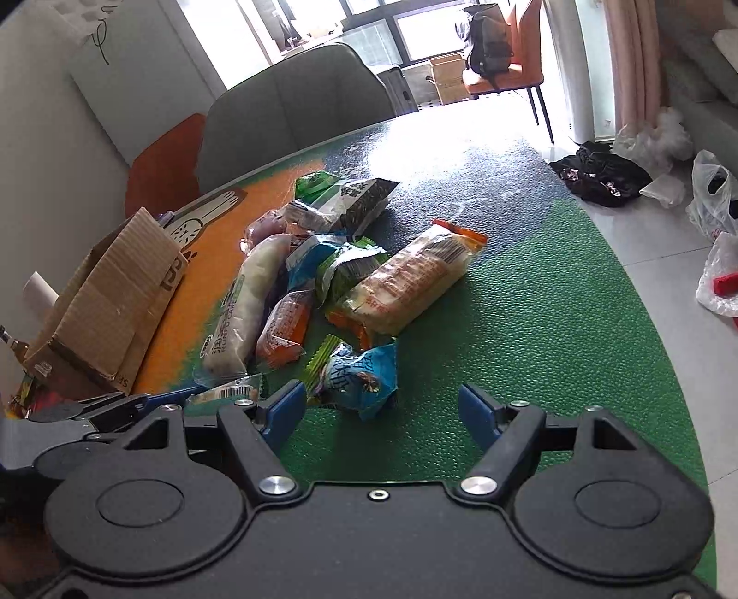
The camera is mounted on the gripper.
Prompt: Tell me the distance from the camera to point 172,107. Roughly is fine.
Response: approximately 32 inches

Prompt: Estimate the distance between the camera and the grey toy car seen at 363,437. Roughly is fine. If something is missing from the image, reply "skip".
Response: skip

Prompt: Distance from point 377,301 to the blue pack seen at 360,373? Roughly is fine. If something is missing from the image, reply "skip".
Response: approximately 2 inches

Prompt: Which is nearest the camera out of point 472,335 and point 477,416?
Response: point 477,416

